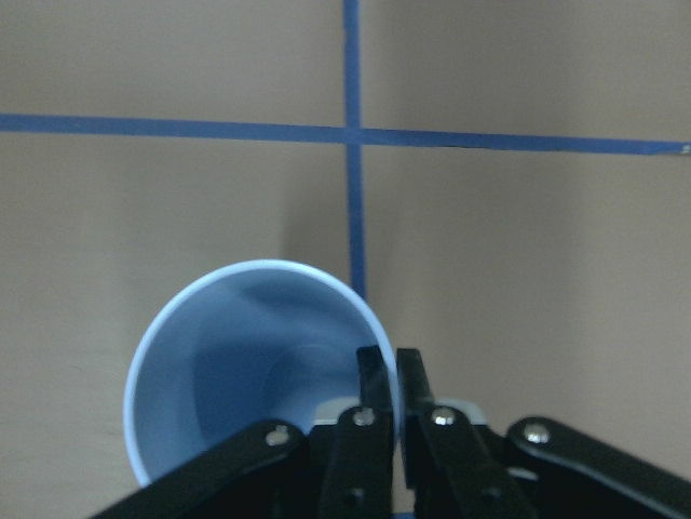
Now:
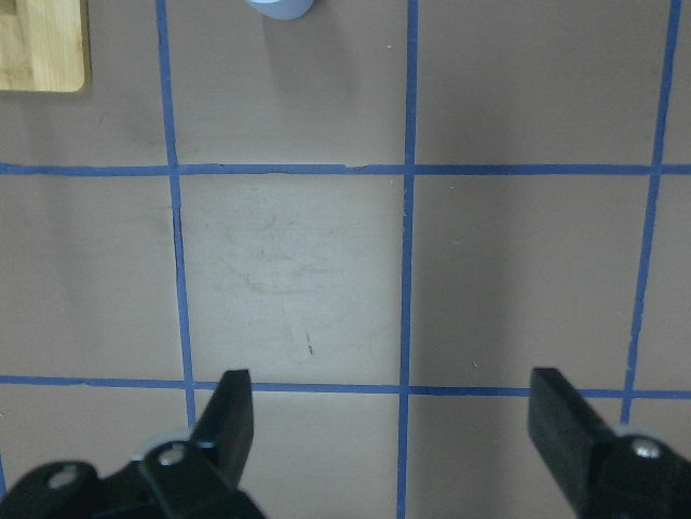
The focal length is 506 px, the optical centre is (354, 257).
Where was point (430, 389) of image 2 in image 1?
out of view
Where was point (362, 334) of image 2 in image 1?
out of view
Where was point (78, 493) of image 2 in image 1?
on the gripper
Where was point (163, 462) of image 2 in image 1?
on the gripper
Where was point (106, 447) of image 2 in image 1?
out of view
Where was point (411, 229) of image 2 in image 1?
out of view
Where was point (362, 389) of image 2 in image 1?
out of view
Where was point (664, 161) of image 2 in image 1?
out of view
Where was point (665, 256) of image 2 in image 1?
out of view
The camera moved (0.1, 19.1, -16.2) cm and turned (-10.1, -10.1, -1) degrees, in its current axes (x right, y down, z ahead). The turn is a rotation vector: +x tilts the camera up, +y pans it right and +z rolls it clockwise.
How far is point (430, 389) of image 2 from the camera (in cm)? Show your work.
Match in image 1: out of view, so can't triangulate
Estimated depth ≈ 54.9 cm
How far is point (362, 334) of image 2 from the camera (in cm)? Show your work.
Match in image 1: out of view, so can't triangulate
Estimated depth ≈ 53.8 cm
